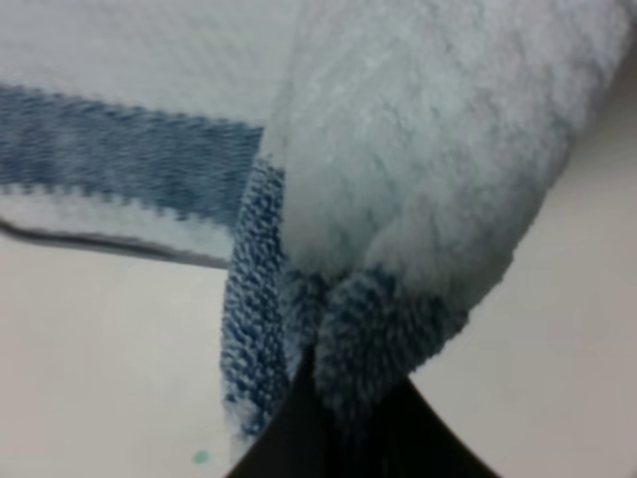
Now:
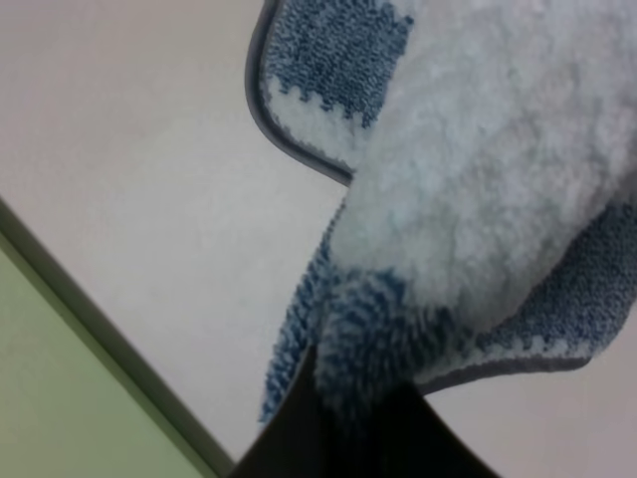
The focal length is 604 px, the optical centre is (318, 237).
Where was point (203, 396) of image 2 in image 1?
out of view
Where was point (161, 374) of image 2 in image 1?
out of view
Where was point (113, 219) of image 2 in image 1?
out of view
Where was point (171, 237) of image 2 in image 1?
out of view
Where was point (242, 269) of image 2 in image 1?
[11, 368]
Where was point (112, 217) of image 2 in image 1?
out of view
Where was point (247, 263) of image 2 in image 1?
[12, 361]
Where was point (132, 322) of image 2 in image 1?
out of view
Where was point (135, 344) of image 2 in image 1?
out of view
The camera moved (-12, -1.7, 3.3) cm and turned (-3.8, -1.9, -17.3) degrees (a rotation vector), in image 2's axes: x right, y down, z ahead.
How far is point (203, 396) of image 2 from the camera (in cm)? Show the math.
Match in image 1: out of view, so can't triangulate
Estimated depth: about 30.6 cm
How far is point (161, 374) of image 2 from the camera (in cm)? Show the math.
Match in image 1: out of view, so can't triangulate
Estimated depth: about 31.2 cm
